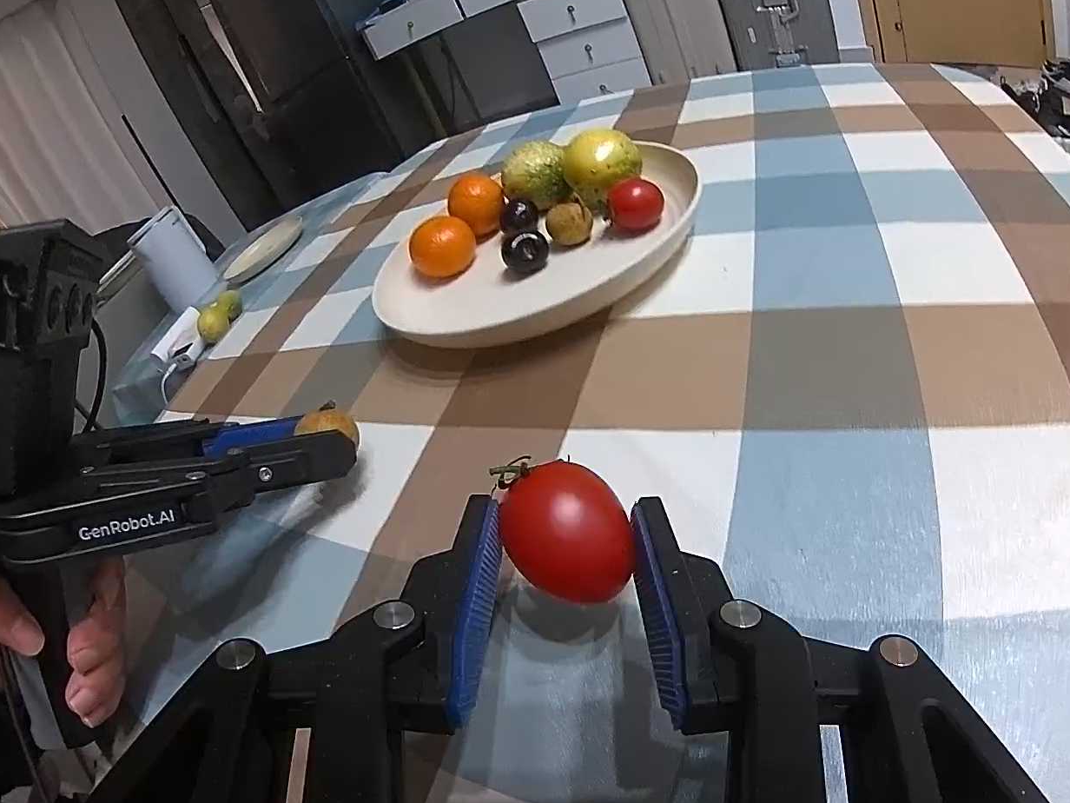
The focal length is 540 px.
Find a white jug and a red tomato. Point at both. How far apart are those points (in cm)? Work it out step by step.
White jug: pixel (169, 258), depth ~ 97.2 cm
Red tomato: pixel (567, 532), depth ~ 11.3 cm
Offset across the image ~ 97.6 cm
Depth offset = 97.2 - 11.3 = 85.9 cm
Straight-line distance = sqrt(offset across the image**2 + depth offset**2) = sqrt(97.6**2 + 85.9**2) = 130.0 cm
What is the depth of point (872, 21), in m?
1.684
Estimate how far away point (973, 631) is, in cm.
10.2
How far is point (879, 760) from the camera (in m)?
0.050
